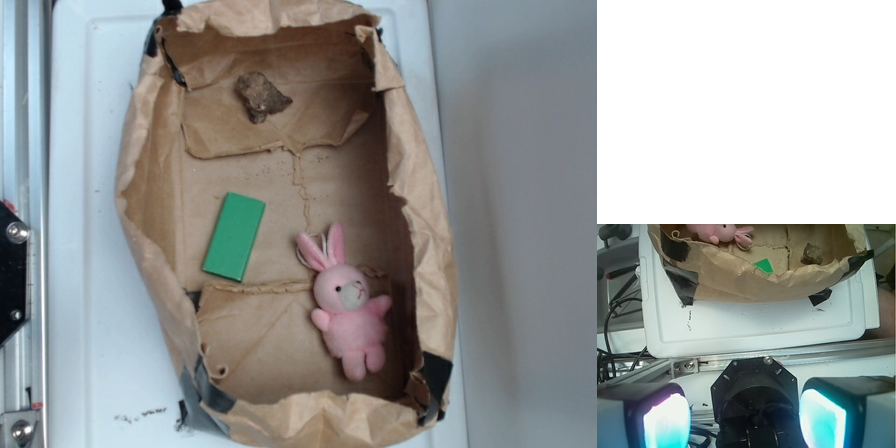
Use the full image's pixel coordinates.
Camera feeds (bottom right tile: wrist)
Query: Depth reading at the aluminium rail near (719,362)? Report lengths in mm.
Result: Approx. 301 millimeters.
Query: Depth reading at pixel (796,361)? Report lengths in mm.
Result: Approx. 294 millimeters.
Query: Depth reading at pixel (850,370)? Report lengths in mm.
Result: Approx. 299 millimeters.
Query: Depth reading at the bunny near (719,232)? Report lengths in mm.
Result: Approx. 252 millimeters.
